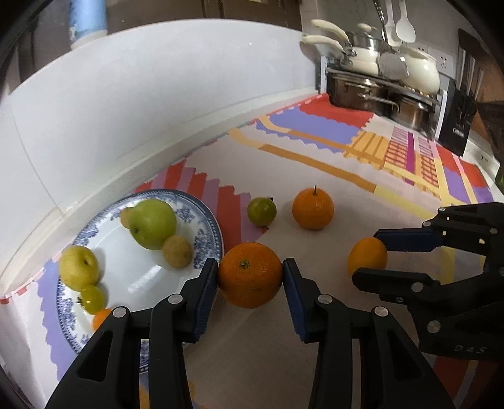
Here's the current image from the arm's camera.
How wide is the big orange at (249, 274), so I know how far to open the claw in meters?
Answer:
Approximately 0.038 m
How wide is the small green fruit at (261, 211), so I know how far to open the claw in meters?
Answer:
Approximately 0.028 m
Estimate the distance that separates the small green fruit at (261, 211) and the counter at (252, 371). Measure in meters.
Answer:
Approximately 0.133 m
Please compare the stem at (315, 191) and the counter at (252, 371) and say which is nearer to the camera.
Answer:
The counter
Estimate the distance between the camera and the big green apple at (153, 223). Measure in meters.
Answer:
Approximately 0.152 m
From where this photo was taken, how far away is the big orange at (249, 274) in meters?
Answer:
Approximately 0.103 m
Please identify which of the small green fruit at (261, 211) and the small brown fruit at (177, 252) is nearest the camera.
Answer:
The small brown fruit
